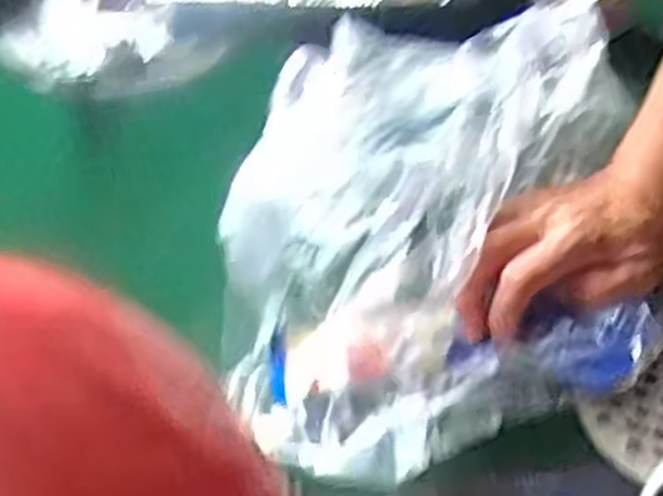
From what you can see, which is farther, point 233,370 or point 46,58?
point 46,58

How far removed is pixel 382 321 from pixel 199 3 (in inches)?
10.98

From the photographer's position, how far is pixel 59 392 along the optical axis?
28.2cm

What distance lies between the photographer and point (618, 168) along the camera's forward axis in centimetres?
48.5

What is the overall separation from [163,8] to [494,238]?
296mm

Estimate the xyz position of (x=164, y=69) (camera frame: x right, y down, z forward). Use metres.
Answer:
(-0.108, -0.116, 0.621)

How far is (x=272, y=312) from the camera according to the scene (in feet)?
1.60

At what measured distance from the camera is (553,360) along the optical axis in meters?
0.44

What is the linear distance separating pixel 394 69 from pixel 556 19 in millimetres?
92

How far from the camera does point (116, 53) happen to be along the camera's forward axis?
2.039 ft

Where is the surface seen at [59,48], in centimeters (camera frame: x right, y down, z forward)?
(-17.9, -13.2, 63.6)

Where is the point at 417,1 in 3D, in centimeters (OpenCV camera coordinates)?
(5.5, -15.7, 60.2)

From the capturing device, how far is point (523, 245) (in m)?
0.46

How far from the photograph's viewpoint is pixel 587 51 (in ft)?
1.62

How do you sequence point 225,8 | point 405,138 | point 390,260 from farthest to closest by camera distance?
point 225,8 → point 405,138 → point 390,260

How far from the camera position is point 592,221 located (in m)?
0.46

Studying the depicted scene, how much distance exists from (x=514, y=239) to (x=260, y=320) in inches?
5.33

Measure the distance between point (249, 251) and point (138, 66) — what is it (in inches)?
8.08

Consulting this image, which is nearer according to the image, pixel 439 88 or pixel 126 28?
pixel 439 88

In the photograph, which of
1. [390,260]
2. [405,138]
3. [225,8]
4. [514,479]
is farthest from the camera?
[225,8]

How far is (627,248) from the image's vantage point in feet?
1.51

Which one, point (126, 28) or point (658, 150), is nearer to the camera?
point (658, 150)

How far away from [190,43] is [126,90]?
0.05m
